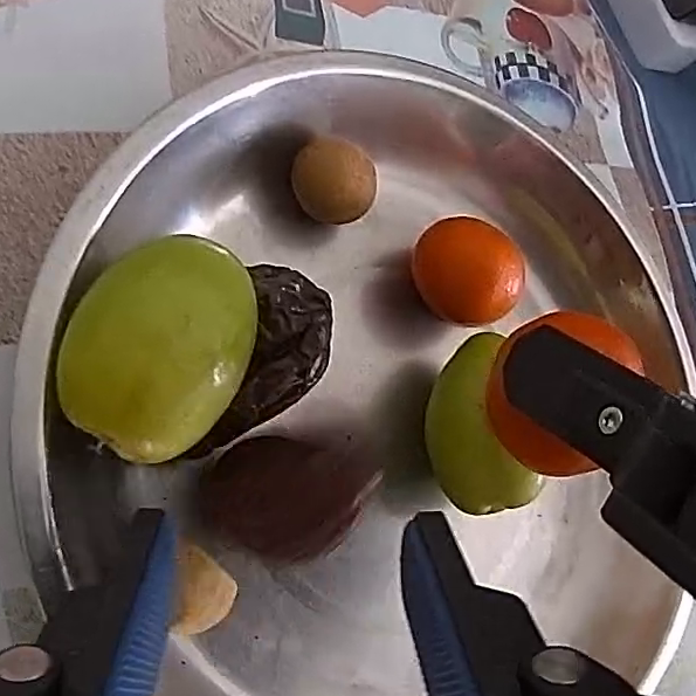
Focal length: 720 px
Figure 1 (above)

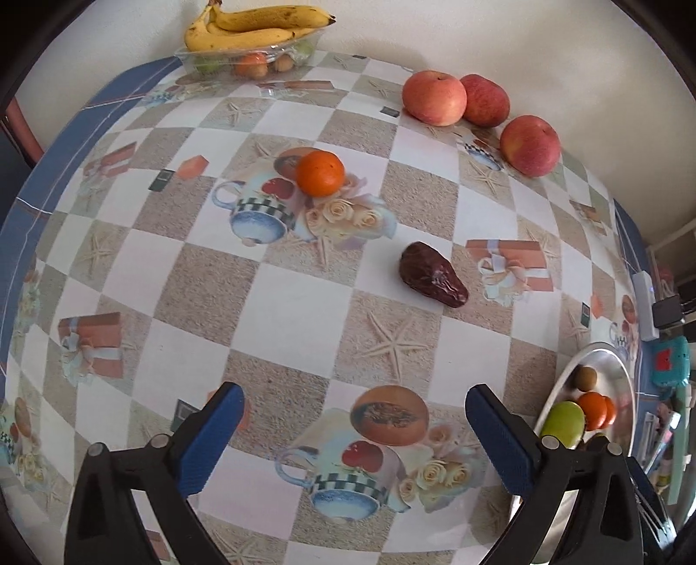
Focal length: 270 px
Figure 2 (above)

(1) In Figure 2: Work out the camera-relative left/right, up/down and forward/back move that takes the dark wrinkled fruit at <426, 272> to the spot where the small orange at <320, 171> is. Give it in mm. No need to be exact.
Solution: 68 millimeters left, 72 millimeters up, 8 millimeters forward
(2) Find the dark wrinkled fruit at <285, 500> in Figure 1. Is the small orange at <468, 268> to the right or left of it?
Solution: right
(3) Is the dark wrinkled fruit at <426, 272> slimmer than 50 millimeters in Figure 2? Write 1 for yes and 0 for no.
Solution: 1
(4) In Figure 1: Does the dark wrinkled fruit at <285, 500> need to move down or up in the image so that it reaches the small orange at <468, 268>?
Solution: up
